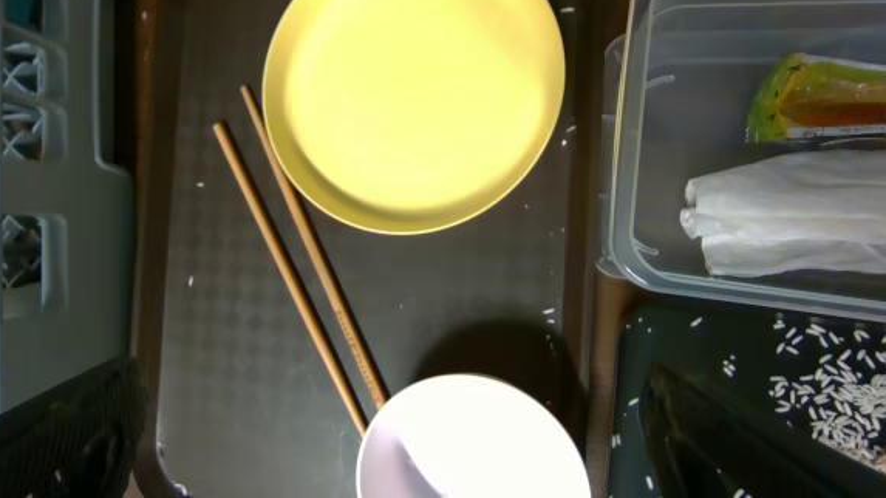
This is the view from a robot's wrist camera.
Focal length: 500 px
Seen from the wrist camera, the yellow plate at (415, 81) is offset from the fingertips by 16 millimetres right.
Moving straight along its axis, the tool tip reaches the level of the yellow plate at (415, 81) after 253 millimetres.
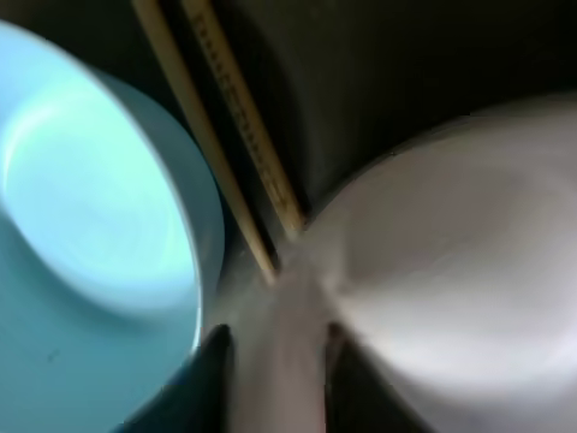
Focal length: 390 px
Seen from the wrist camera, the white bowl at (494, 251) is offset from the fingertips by 61 millimetres right.
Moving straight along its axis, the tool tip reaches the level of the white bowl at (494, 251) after 21 millimetres.
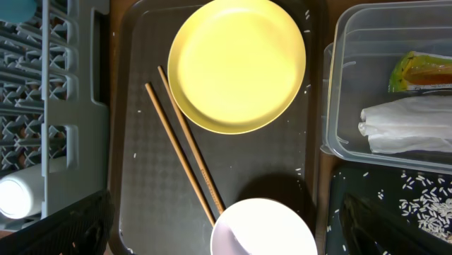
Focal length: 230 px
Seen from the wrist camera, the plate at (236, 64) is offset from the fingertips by 16 millimetres right.
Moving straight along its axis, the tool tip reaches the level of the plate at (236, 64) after 253 millimetres.
